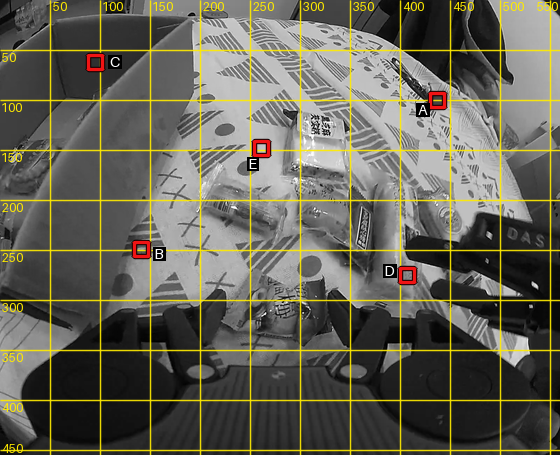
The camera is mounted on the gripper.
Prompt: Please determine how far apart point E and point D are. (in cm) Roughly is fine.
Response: 16 cm

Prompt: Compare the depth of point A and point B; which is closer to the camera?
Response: point B

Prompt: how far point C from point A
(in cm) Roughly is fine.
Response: 57 cm

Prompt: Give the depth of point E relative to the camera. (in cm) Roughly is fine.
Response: 22 cm

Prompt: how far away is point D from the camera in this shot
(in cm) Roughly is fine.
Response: 18 cm

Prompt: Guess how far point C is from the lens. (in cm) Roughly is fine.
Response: 15 cm

